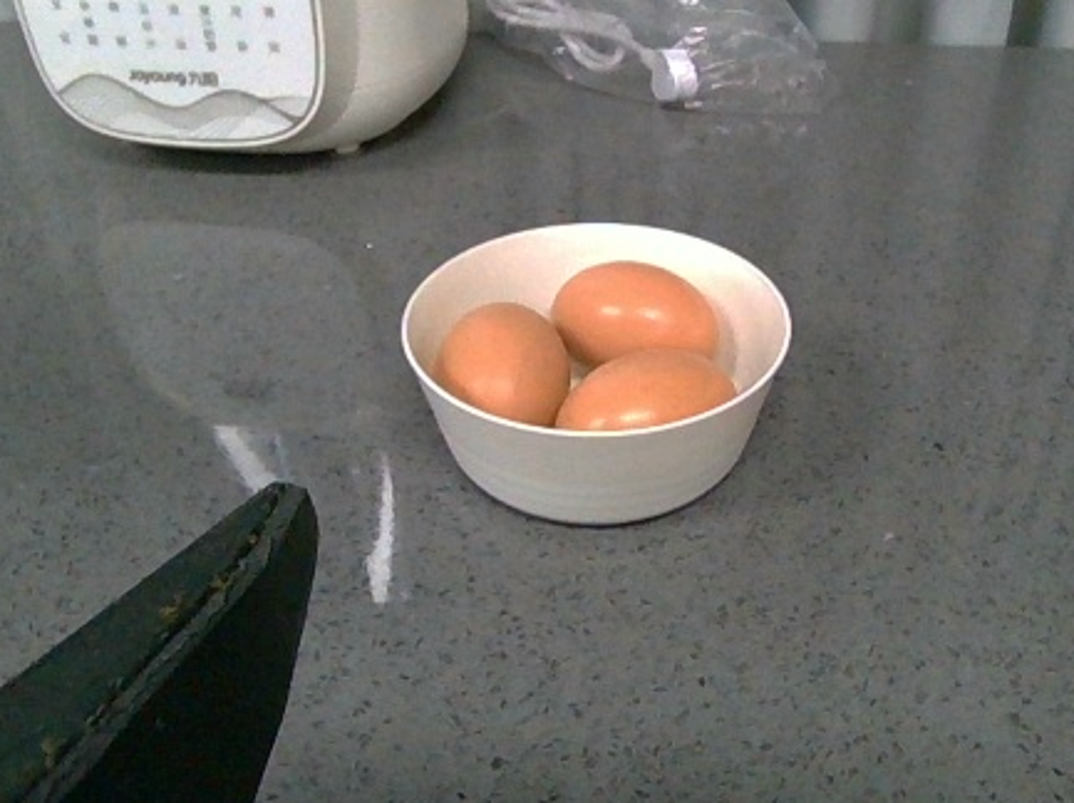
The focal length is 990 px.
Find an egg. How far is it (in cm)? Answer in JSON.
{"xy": [502, 363], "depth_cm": 29.4}
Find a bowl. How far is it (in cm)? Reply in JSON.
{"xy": [579, 477], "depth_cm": 26.8}
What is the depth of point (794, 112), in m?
0.58
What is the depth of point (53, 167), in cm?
51.6
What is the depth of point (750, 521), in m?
0.29
